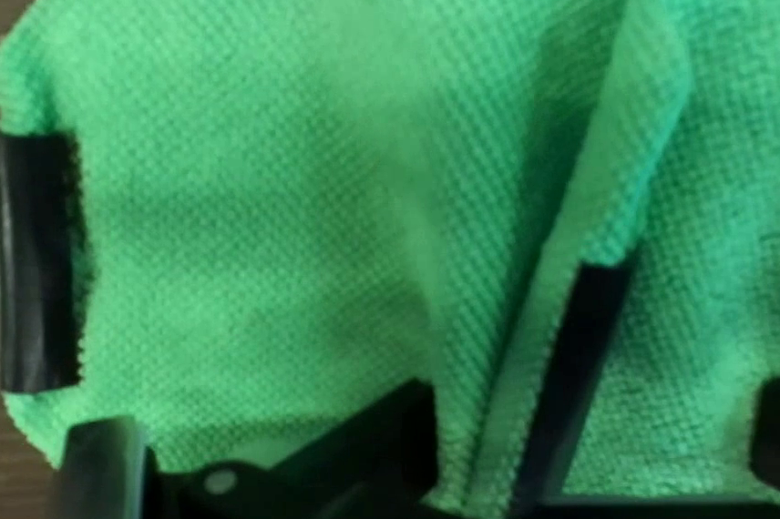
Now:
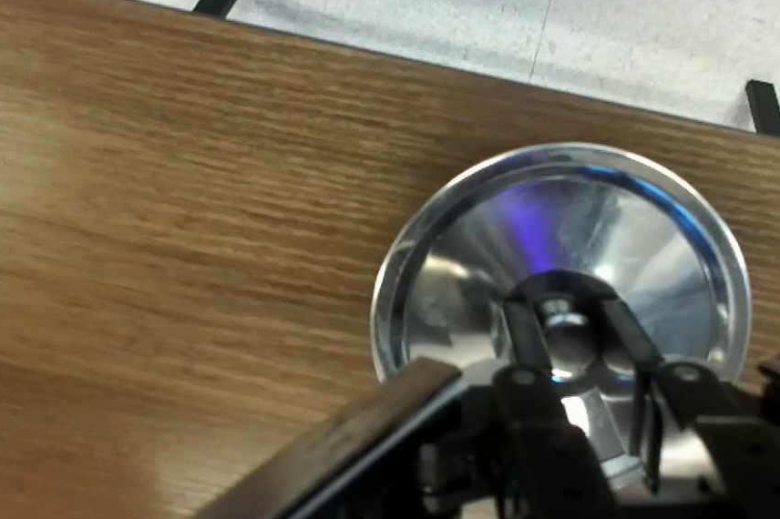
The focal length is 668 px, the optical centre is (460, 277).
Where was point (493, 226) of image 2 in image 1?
out of view
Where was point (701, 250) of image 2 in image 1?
out of view
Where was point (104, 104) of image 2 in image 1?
out of view
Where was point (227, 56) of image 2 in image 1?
out of view
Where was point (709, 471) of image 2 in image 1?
on the gripper
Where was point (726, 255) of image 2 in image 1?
out of view
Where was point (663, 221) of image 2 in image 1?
out of view
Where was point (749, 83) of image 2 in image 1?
out of view
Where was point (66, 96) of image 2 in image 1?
out of view
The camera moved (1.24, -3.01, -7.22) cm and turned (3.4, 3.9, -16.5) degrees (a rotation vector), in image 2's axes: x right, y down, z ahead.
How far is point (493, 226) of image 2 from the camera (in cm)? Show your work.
Match in image 1: out of view, so can't triangulate
Estimated depth ≈ 17.1 cm
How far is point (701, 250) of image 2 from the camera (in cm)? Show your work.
Match in image 1: out of view, so can't triangulate
Estimated depth ≈ 17.3 cm
